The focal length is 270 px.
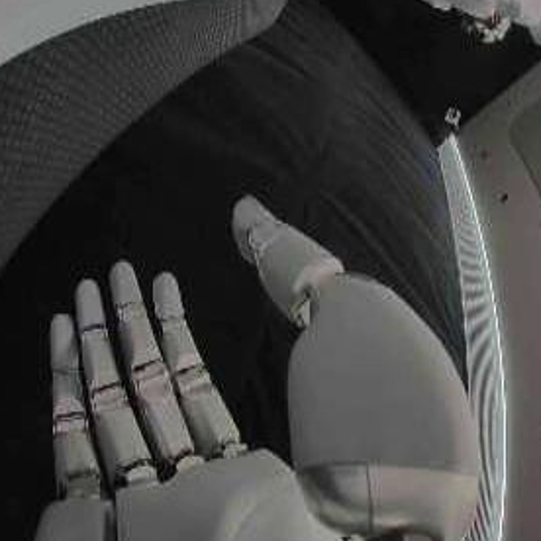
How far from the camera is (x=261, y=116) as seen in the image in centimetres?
101.2

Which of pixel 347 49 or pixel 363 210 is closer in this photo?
pixel 363 210

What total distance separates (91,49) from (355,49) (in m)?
2.341

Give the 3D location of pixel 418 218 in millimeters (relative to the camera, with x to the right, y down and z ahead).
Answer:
(884, -261, 1455)

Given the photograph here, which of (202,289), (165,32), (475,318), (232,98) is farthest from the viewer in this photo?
(475,318)

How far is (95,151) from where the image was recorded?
0.251 metres

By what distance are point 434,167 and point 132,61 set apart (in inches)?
92.02

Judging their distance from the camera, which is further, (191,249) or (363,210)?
(363,210)

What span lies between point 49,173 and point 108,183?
49.7 centimetres

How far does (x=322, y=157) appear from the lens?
3.682ft

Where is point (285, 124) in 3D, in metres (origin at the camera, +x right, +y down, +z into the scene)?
(0.067, -0.494, 1.067)

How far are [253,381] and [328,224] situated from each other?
1.879ft

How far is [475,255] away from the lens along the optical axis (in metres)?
1.611

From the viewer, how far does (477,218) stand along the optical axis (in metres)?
1.714

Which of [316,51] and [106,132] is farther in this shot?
[316,51]

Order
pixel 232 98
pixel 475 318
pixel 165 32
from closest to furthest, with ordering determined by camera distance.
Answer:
pixel 165 32, pixel 232 98, pixel 475 318

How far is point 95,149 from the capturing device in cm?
24.9

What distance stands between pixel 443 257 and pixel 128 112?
1.785 meters

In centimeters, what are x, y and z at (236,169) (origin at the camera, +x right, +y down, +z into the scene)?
(-11.1, -27.1, 86.1)

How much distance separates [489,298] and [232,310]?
1661 millimetres

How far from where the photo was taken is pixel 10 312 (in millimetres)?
342

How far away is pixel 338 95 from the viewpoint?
1.412m

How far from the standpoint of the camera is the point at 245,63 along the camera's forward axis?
1.093 m
